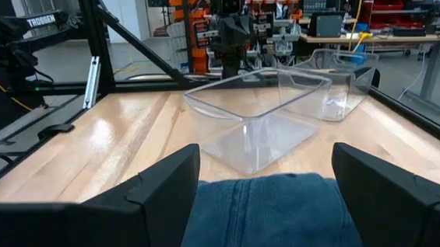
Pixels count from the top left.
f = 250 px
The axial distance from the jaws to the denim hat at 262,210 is 6 centimetres.
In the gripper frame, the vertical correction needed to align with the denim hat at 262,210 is 8 centimetres down.
